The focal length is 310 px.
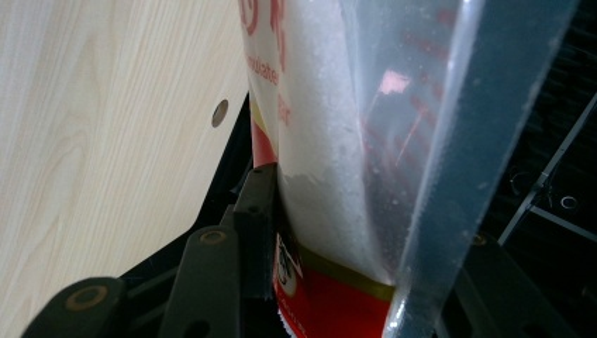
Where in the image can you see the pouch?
[317,141]

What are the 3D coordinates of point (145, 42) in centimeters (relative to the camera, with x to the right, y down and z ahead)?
(-13.6, -11.2, 27.2)

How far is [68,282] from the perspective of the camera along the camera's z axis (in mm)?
324

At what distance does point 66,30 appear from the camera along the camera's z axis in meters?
0.202

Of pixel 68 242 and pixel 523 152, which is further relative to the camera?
pixel 523 152

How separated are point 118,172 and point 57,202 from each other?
6.8cm

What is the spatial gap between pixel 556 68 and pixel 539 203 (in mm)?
904

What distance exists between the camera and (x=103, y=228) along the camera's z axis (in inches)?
13.40

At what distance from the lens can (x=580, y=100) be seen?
1.977 m

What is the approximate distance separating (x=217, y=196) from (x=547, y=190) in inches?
82.86

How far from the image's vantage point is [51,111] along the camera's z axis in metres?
0.218

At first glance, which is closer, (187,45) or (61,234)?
(61,234)

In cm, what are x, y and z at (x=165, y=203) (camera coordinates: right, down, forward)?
(-19.9, 5.3, 46.0)

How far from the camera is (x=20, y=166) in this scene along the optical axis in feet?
0.707

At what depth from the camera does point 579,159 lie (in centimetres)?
196.5

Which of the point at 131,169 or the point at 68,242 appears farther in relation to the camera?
the point at 131,169

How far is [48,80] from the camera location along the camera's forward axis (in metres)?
0.206

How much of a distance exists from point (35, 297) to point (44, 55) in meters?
0.233
